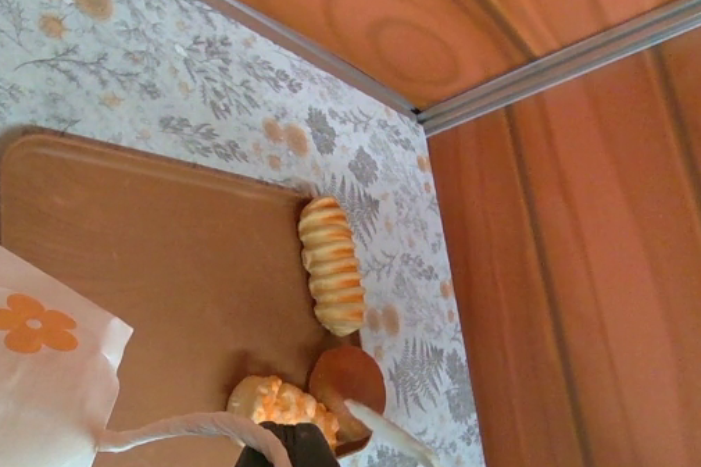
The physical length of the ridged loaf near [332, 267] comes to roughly 14.7 cm.
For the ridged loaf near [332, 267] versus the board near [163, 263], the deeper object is the ridged loaf.
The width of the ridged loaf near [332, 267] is 5.6 cm.
